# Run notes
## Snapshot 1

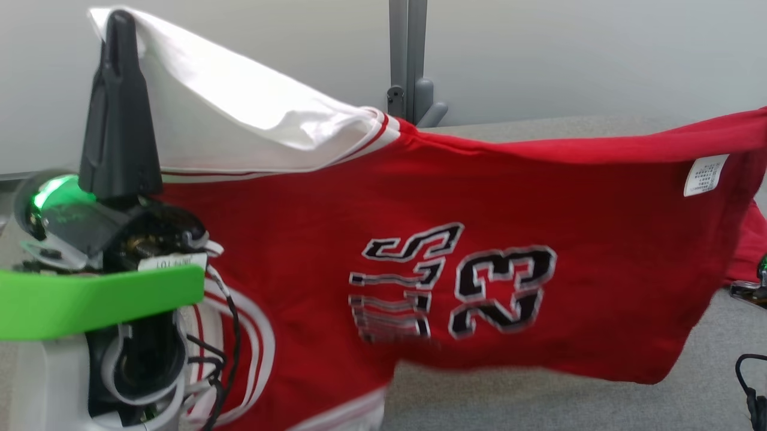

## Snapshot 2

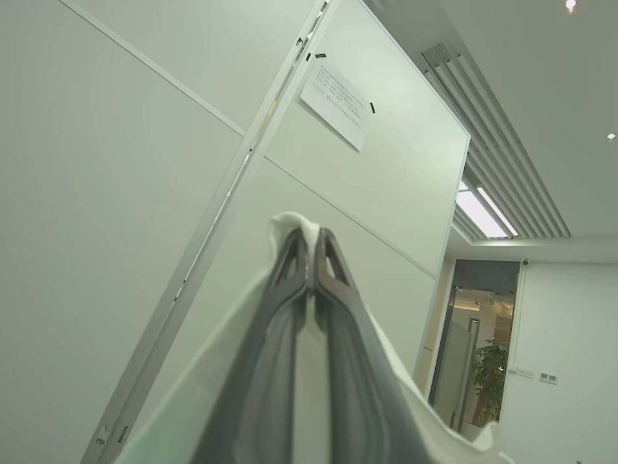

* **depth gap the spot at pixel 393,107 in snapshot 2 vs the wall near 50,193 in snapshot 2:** 67.1 cm
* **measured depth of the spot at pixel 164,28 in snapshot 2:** 70.1 cm
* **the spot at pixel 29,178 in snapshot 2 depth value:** 56.3 cm
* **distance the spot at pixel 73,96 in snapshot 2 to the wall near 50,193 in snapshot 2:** 20.2 cm
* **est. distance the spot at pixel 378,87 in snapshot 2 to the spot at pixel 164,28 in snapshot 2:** 80.3 cm
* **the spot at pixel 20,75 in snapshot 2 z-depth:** 54.5 cm
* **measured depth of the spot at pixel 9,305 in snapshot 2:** 54.5 cm
